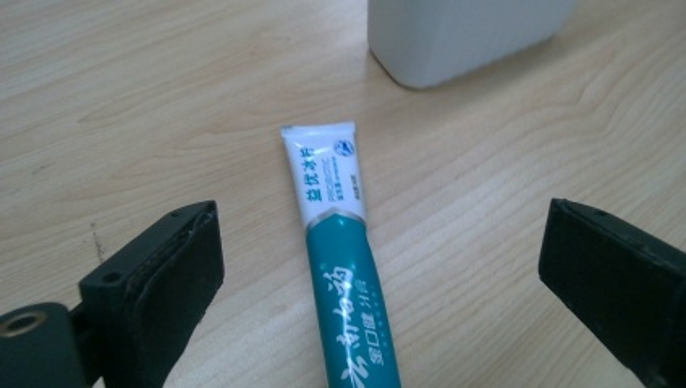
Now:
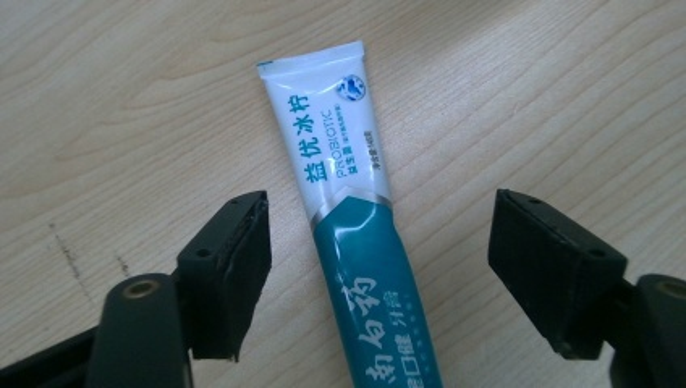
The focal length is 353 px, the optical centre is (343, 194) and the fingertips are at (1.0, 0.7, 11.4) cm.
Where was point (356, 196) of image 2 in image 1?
[341, 214]
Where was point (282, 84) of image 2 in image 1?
[296, 142]
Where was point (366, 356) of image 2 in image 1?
[337, 326]
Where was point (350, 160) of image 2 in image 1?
[339, 191]
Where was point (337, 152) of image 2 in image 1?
[330, 185]
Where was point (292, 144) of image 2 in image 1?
[298, 176]
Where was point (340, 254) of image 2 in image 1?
[325, 250]
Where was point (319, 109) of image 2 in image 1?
[321, 157]
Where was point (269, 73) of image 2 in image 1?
[288, 134]
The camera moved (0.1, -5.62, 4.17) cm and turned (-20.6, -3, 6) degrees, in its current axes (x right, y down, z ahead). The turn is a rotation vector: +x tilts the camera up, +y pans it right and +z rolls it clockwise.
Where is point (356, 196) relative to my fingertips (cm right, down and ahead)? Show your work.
In image 1: (341, 214)
Lens distortion: small
With the camera's turn undone = (341, 214) rotated by (20.6, 3, -6) degrees = (355, 83)
Disparity in y = 83 - 196 = -113 px
Pixels from centre = 83 - 194 = -111 px
Depth = (focal length × move down - pixels from centre × move ahead) / disparity = (353 × (-5.62) - (-111) × 4.17) / (-113) = (-1983.86 - (-462.87)) / (-113) = -1520.99 / (-113) = 13.5 cm
Right of the camera = (x - centre x) × depth / focal length = (356 - 343) × 13.5 / 353 = 0.5 cm
Down from the camera = (y - centre y) × depth / focal length = (196 - 194) × 13.5 / 353 = 0.1 cm
From the fingertips = (right, down, depth) - fingertips = (0.5, 0.1, 13.5) - (1.0, 0.7, 11.4) = (-0.5, -0.6, 2.1) cm
Between the fingers? no
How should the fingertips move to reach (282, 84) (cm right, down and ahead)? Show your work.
In image 1: (296, 142)
Lens distortion: small
With the camera's turn undone = (296, 142) rotated by (20.6, 3, -6) degrees = (297, 5)
Disparity in y = 5 - 84 = -79 px
Pixels from centre = 5 - 194 = -189 px
Depth = (focal length × move down - pixels from centre × move ahead) / disparity = (353 × (-5.62) - (-189) × 4.17) / (-79) = (-1983.86 - (-788.13)) / (-79) = -1195.73 / (-79) = 15.1 cm
Right of the camera = (x - centre x) × depth / focal length = (282 - 343) × 15.1 / 353 = -2.6 cm
Down from the camera = (y - centre y) × depth / focal length = (84 - 194) × 15.1 / 353 = -4.7 cm
From the fingertips = (right, down, depth) - fingertips = (-2.6, -4.7, 15.1) - (1.0, 0.7, 11.4) = (-3.6, -5.4, 3.7) cm
Between the fingers? no
